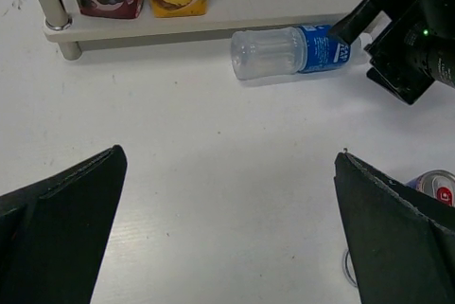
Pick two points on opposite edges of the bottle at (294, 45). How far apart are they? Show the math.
Actual size ≈ 6.2 cm
Opposite edges: (293, 28), (298, 72)
Size in pixels = √((298 - 293)² + (72 - 28)²) = 44 px
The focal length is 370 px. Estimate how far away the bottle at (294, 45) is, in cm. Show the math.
Depth = focal length × actual size / size in pixels = 370 × 6.2 / 44 = 52.1 cm
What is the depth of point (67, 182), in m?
0.10
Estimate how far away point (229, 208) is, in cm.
44.7
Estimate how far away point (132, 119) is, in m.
0.48
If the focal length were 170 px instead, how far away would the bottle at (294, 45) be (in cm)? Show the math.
Depth = focal length × actual size / size in pixels = 170 × 6.2 / 44 = 24.0 cm
